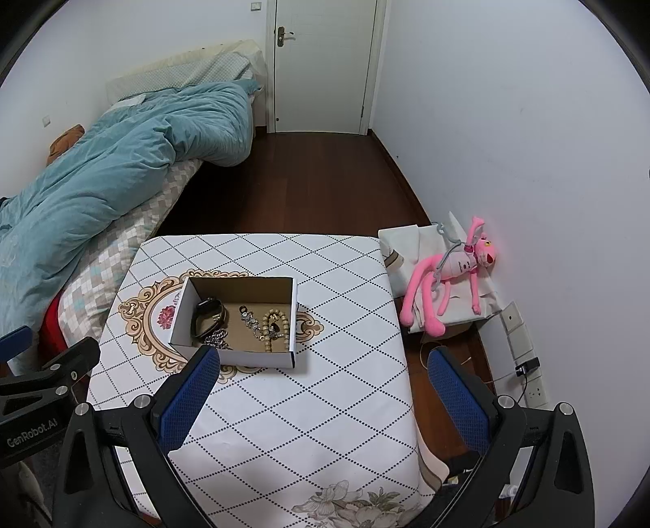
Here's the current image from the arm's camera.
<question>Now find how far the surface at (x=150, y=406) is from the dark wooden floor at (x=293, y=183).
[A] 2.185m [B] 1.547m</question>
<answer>[B] 1.547m</answer>
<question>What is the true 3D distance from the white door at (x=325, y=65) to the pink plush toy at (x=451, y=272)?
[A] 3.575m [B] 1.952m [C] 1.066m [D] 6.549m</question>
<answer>[B] 1.952m</answer>
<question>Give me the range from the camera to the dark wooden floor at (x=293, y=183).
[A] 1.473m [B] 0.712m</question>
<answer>[A] 1.473m</answer>
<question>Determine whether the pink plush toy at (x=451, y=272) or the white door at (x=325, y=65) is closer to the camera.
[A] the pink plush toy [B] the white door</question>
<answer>[A] the pink plush toy</answer>
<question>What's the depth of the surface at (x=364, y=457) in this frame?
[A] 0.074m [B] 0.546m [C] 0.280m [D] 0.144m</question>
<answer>[C] 0.280m</answer>
